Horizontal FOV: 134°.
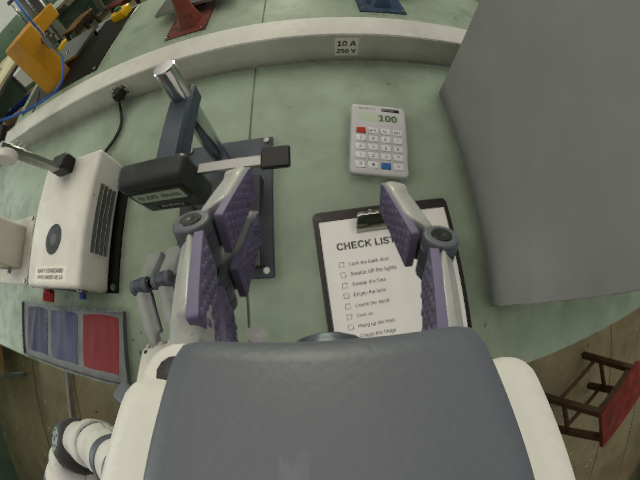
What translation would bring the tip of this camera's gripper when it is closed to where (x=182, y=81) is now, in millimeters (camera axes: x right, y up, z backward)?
(-155, 167, -113)

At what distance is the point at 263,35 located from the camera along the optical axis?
447 mm

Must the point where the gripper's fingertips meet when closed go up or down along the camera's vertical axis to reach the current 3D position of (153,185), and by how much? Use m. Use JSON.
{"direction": "up", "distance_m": 0.039}

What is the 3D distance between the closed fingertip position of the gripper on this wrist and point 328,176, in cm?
32.4

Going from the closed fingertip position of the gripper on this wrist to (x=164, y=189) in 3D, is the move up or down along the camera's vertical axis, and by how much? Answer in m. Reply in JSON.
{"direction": "up", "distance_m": 0.035}

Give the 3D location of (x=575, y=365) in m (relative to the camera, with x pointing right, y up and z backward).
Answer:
(1.565, -0.768, -1.018)

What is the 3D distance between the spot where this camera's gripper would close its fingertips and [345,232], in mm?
285

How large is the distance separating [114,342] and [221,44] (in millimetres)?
626

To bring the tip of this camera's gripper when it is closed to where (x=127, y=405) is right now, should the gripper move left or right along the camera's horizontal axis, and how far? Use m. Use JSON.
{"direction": "left", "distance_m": 0.034}

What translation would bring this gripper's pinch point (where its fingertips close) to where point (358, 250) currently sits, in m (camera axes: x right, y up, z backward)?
(0.058, -0.028, -0.275)

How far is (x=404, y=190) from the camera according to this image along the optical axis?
13.1 cm

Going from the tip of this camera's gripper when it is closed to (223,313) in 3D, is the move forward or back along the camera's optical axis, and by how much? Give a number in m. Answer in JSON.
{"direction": "back", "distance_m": 0.043}

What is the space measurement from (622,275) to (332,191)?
1.344 feet

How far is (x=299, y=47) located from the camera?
47.2 centimetres

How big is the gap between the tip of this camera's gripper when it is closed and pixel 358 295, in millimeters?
281

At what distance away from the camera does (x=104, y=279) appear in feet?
1.262

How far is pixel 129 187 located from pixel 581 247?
0.462 metres

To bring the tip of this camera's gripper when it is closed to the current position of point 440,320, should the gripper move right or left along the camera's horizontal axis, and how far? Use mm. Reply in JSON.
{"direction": "right", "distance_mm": 33}

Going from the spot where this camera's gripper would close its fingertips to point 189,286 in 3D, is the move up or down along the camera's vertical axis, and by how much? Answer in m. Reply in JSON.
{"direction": "down", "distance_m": 0.024}

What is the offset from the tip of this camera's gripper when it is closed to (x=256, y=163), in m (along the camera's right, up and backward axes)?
(-0.055, 0.054, -0.095)
